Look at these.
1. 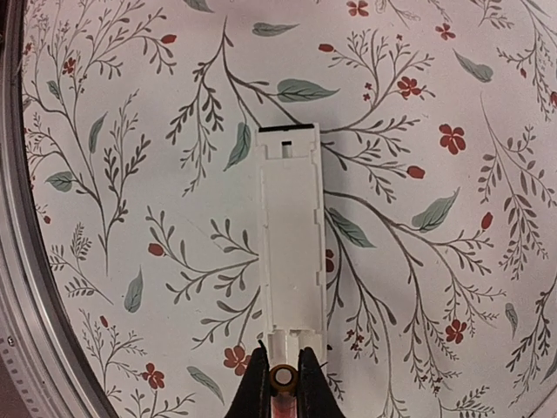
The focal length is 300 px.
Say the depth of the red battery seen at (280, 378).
8.1 cm.
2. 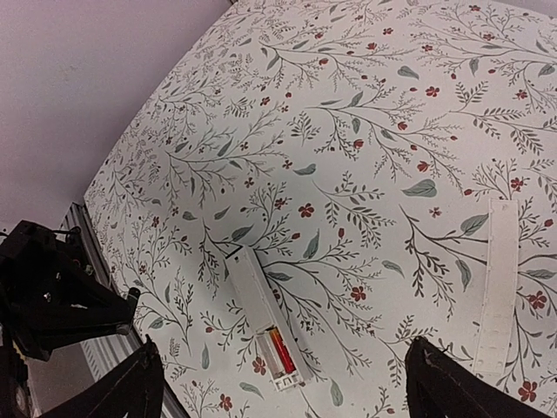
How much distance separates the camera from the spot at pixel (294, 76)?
41.1 cm.
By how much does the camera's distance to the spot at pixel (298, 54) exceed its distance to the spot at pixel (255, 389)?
17.0 cm.
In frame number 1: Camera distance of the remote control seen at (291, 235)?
12.4 cm.
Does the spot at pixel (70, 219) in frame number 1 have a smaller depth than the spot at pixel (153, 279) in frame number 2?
Yes.
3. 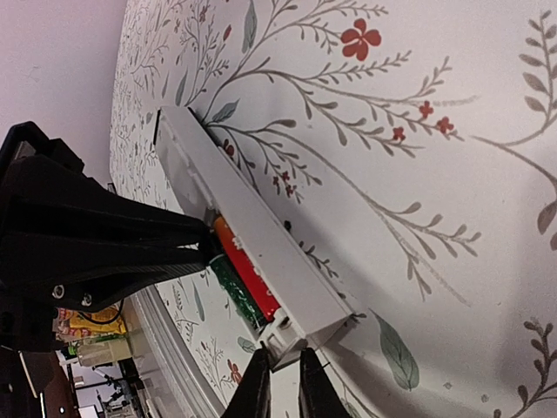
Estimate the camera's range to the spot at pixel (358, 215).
8.5 cm.
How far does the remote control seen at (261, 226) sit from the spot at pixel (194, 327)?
15.0 cm.
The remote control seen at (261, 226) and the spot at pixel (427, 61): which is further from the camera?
The remote control seen at (261, 226).
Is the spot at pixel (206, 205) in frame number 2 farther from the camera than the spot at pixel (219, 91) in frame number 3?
Yes.
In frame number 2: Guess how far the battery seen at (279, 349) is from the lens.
24.6 cm.
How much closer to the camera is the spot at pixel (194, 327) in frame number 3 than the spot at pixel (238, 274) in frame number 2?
8.0 cm.
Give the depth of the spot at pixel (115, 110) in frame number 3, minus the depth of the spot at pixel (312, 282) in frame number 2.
24.6 cm.
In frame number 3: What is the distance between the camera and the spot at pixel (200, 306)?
19.6 cm.
